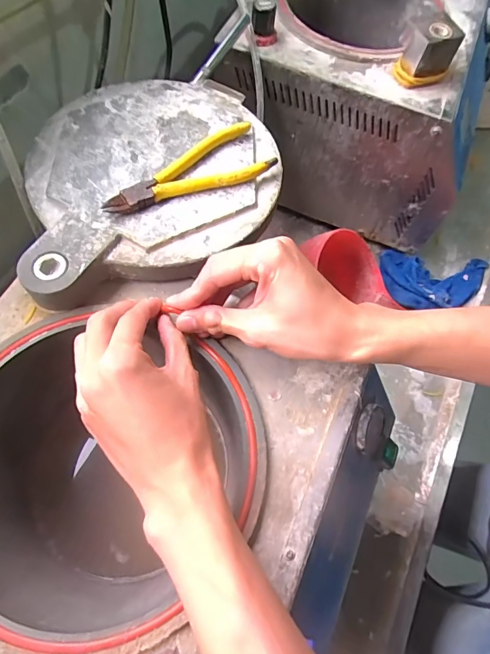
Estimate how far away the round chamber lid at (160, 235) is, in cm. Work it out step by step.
Edge pixels: (24, 185), (281, 185)
Physical size ≈ 23.0 cm
Apparent size = 281 - 24 = 257 px
Focal length ≈ 390 px
Distance from the camera = focal length · physical size / apparent size = 390 · 23.0 / 257 = 34.9 cm
